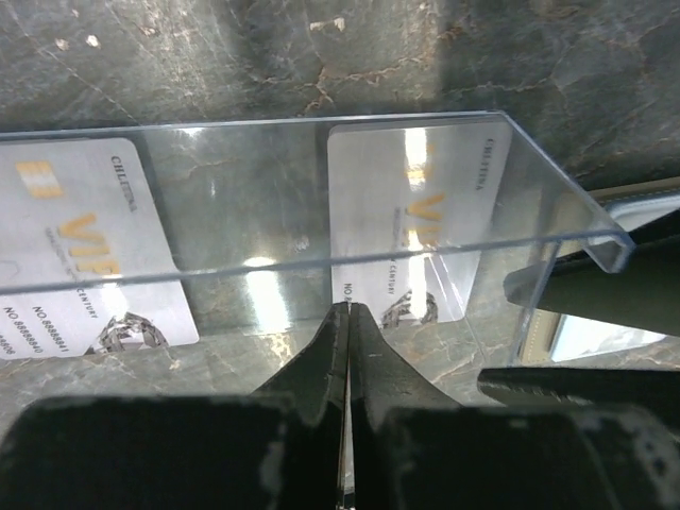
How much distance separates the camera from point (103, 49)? 11.5 centimetres
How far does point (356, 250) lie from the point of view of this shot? 16.1 centimetres
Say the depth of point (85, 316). 16.7 centimetres
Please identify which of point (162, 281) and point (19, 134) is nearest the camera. point (19, 134)
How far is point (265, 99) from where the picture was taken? 12.8 centimetres
